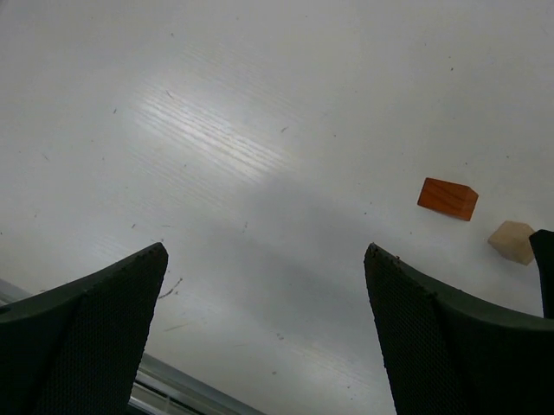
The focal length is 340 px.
[request] Is the cube at 511,238 lost if only the left half of the frame is kept?
[reply] Yes.
[request] If the cube at 511,238 were shoved to the left across the picture, would it head toward the edge or the middle?
[reply] The middle.
